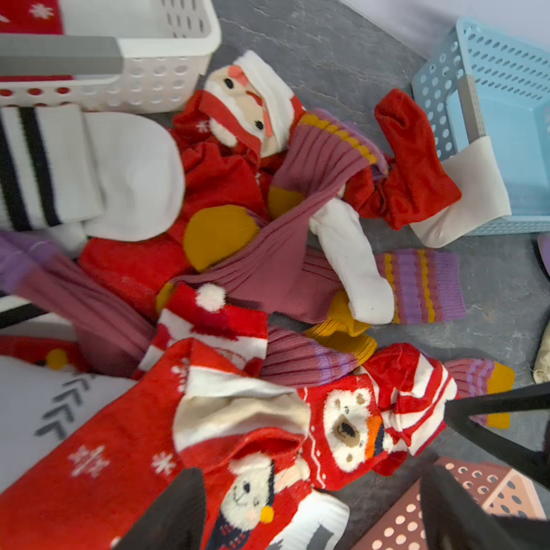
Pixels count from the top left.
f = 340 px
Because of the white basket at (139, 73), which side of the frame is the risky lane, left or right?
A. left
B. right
A
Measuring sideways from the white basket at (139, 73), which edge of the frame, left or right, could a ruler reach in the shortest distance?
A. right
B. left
B
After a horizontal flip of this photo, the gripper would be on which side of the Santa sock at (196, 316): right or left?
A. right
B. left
B
